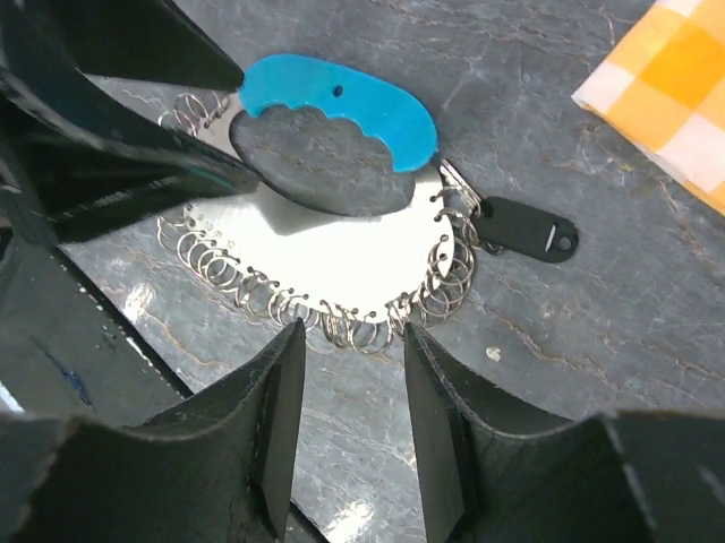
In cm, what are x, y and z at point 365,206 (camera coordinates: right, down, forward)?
(0.3, -3.4, 22.9)

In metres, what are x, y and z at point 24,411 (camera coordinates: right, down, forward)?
(-0.253, 0.104, 0.329)

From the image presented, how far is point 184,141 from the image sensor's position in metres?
0.152

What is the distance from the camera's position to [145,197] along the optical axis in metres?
0.170

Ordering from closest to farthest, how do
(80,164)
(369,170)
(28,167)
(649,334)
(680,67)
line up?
(28,167) < (80,164) < (680,67) < (649,334) < (369,170)

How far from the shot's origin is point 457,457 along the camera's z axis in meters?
0.070

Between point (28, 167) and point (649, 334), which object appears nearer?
point (28, 167)

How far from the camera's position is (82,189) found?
14.8 cm

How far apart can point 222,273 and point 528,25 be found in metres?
0.203

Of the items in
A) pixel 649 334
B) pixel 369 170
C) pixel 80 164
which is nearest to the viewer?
pixel 80 164

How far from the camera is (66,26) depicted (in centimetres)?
15.9

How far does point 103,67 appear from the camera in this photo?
0.178m

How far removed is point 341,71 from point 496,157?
3.52 inches

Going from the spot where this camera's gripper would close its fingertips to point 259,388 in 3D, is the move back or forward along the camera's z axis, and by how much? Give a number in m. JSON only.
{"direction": "back", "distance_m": 0.058}

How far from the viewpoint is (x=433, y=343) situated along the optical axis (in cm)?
12.5

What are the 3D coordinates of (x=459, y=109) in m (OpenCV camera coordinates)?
(0.047, -0.078, 0.209)

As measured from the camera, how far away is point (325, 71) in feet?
0.744

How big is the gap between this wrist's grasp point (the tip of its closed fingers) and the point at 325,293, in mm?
94

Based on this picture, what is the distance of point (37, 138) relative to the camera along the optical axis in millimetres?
116

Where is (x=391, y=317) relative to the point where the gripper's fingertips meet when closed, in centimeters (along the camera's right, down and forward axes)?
(1.8, 0.2, 8.1)

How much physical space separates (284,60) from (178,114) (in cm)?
7.6

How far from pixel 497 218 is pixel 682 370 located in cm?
10.2

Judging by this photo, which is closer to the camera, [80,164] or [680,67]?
[80,164]

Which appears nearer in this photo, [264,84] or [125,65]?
[125,65]

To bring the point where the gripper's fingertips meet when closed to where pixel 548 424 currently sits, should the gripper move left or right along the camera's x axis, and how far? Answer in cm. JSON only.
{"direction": "right", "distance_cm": 3.1}

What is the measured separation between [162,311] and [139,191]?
13.7 cm

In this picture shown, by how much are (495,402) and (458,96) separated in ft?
0.548
